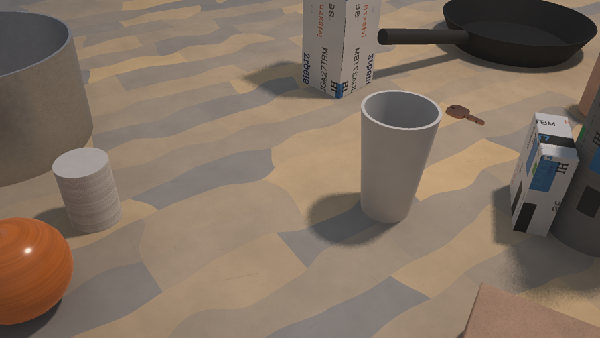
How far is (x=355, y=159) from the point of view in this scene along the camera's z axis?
55.4 cm

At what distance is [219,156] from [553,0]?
0.850 m

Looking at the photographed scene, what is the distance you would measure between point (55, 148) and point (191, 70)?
260 mm

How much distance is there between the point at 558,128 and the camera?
0.447 metres

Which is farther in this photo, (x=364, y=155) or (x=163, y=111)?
(x=163, y=111)

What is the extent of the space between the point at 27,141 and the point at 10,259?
0.639 feet

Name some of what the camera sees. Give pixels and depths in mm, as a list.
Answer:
- cylinder (88, 189): 423 mm
- key (462, 113): 634 mm
- box (542, 174): 424 mm
- cup (394, 150): 412 mm

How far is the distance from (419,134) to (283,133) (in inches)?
8.92

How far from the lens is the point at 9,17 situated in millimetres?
585

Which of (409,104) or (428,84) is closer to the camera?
(409,104)

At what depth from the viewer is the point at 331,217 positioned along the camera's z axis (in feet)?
1.560

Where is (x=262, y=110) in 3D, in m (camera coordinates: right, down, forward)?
(-0.049, -0.075, 0.636)

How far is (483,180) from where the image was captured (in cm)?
52.7

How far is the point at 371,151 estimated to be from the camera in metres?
0.426

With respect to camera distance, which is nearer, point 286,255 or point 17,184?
point 286,255

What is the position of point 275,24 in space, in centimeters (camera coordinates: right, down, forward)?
(-4.4, -25.9, 88.3)

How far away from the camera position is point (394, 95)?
452 millimetres

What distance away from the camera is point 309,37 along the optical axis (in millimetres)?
655
